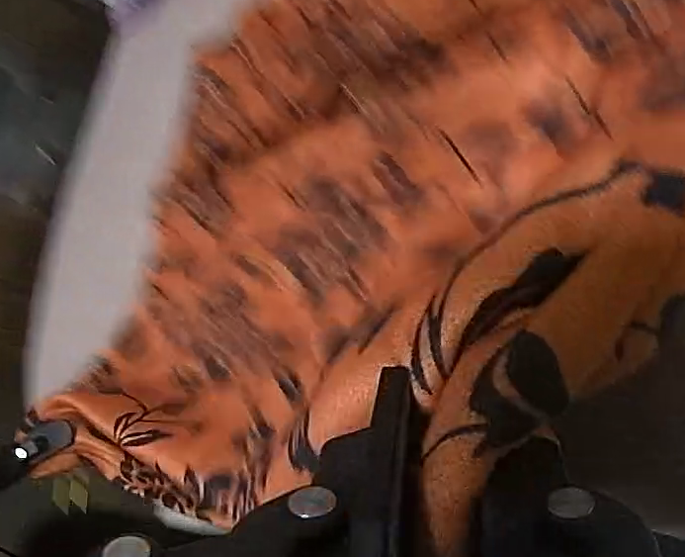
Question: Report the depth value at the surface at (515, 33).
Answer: Approximately 0.264 m.

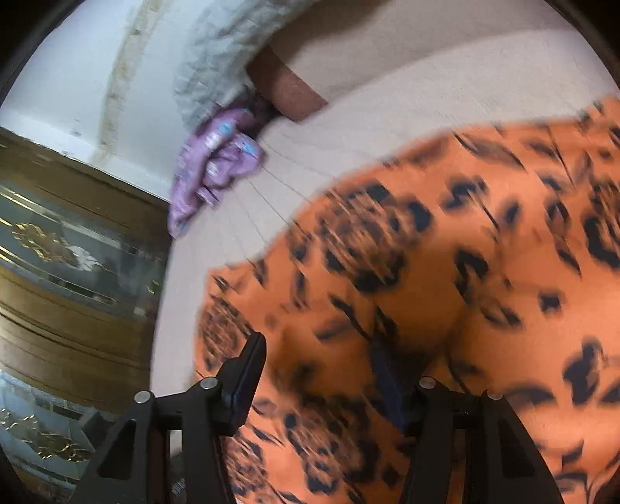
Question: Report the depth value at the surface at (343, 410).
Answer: Approximately 0.103 m.

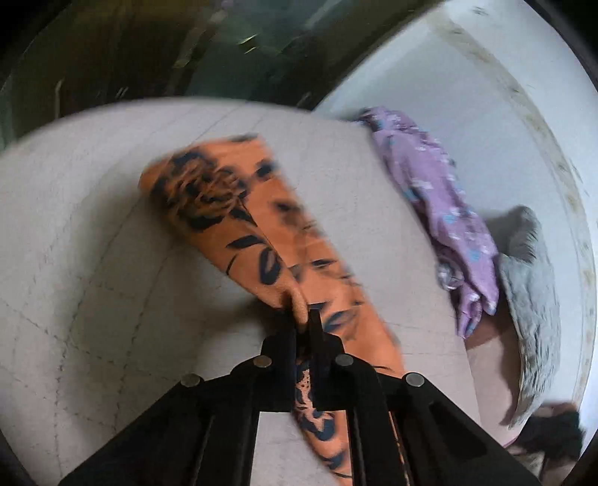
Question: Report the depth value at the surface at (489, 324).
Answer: Approximately 0.444 m.

